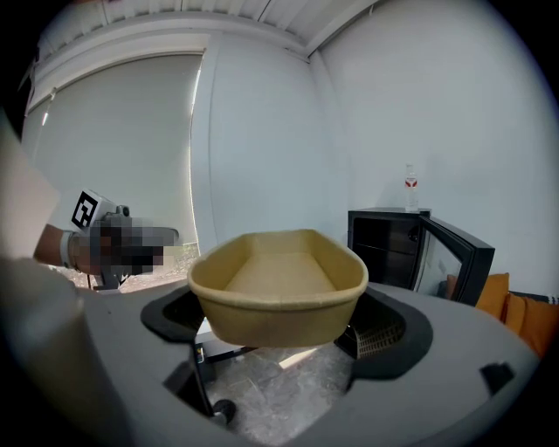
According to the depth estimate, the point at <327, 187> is thirty-nine inches from the camera.
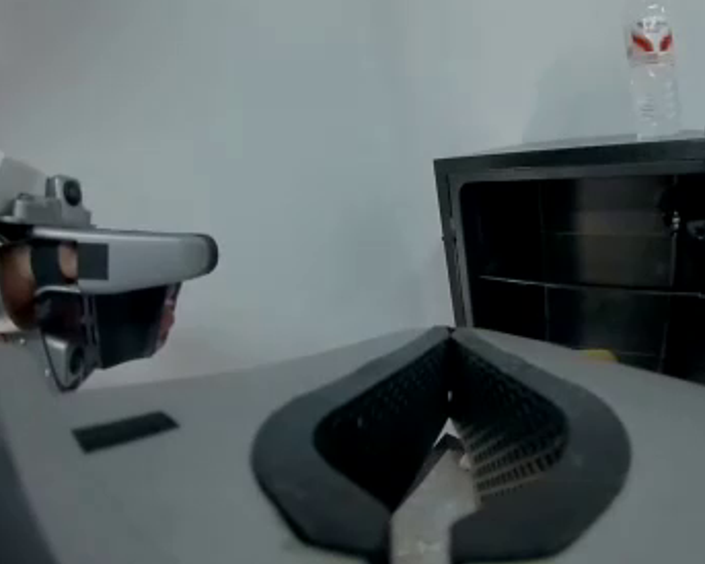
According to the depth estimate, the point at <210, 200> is twenty-one inches from the camera.
